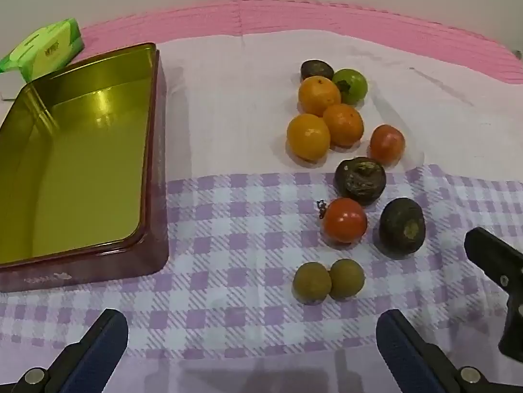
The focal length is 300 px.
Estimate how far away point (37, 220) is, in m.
0.217
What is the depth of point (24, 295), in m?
0.185
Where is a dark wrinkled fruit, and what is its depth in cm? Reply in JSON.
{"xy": [359, 177], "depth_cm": 21.1}
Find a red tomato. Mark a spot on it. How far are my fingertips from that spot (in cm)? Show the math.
Where the fingertips would meet: pixel (251, 303), depth ≈ 13.1 cm
Red tomato: pixel (345, 223), depth ≈ 18.9 cm
Ahead = object depth − fingertip depth = 18.9 − 13.1 = 5.8 cm
Right of the fingertips ≈ 6.2 cm
Down from the fingertips ≈ -3.7 cm
Total distance = √(ahead² + right² + down²) = √(5.8² + 6.2² + (-3.7)²) = 9.3 cm
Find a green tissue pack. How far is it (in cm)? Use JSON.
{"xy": [51, 47], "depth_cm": 29.8}
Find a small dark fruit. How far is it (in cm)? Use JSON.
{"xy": [311, 68], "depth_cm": 27.7}
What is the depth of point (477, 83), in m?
0.330
